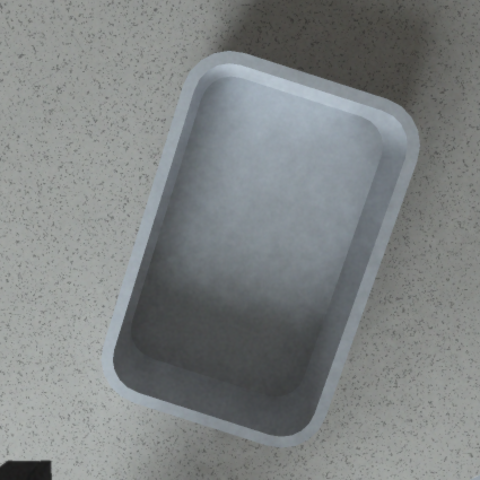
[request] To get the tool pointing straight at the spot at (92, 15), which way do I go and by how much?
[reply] 3.7 inches left, then 5.9 inches up
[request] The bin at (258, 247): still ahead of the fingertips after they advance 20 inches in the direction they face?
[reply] No
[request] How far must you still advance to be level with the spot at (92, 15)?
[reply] 9.7 inches
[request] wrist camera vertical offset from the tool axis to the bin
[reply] 0.2 inches up
